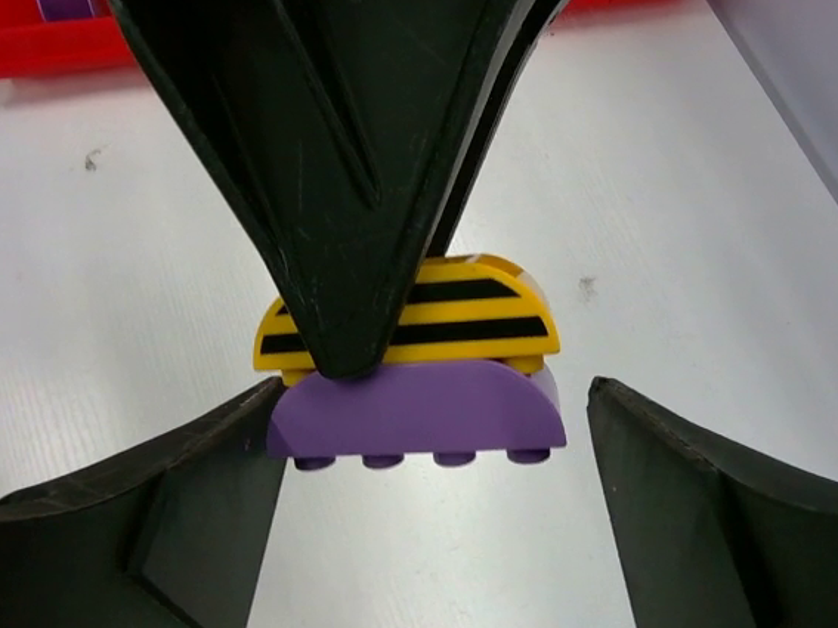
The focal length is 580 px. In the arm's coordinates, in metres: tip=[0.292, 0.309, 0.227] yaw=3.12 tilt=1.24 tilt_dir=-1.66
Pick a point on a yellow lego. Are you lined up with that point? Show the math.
Yellow lego: at (458, 311)
Spot straight below the gripper: (438, 389)
Gap right in the picture ~ -0.004 m
Gap up in the picture ~ 0.006 m
Picture right, in the arm's axes = (cos(yaw), sin(yaw)) = (cos(3.12), sin(3.12)) = (-1.000, 0.022)
Picture up, in the arm's axes = (-sin(yaw), cos(yaw)) = (-0.022, -1.000)
Move = gap right * picture right + gap up * picture up = -0.004 * (-1.000, 0.022) + 0.006 * (-0.022, -1.000) = (0.004, -0.006) m
Target = tip + move = (0.292, 0.309) + (0.004, -0.006) = (0.296, 0.303) m
Distance to move = sqrt(0.004**2 + (-0.006)**2) = 0.007 m
Lined up (within 0.02 m)? 0.007 < 0.02, so yes
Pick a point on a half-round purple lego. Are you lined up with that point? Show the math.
Half-round purple lego: at (414, 411)
Spot straight below the gripper: (438, 389)
Gap right in the picture ~ -0.011 m
Gap up in the picture ~ -0.012 m
Picture right, in the arm's axes = (cos(yaw), sin(yaw)) = (cos(3.12), sin(3.12)) = (-1.000, 0.022)
Picture up, in the arm's axes = (-sin(yaw), cos(yaw)) = (-0.022, -1.000)
Move = gap right * picture right + gap up * picture up = -0.011 * (-1.000, 0.022) + (-0.012) * (-0.022, -1.000) = (0.011, 0.012) m
Target = tip + move = (0.292, 0.309) + (0.011, 0.012) = (0.303, 0.321) m
Distance to move = sqrt(0.011**2 + 0.012**2) = 0.016 m
Lined up (within 0.02 m)? 0.016 < 0.02, so yes
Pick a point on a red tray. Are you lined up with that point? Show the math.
Red tray: at (59, 45)
Spot straight below the gripper: (438, 389)
Gap right in the picture ~ -0.220 m
Gap up in the picture ~ 0.262 m
Picture right, in the arm's axes = (cos(yaw), sin(yaw)) = (cos(3.12), sin(3.12)) = (-1.000, 0.022)
Picture up, in the arm's axes = (-sin(yaw), cos(yaw)) = (-0.022, -1.000)
Move = gap right * picture right + gap up * picture up = -0.220 * (-1.000, 0.022) + 0.262 * (-0.022, -1.000) = (0.214, -0.267) m
Target = tip + move = (0.292, 0.309) + (0.214, -0.267) = (0.506, 0.042) m
Distance to move = sqrt(0.214**2 + (-0.267)**2) = 0.342 m
Lined up (within 0.02 m)? 0.342 >= 0.02, so no
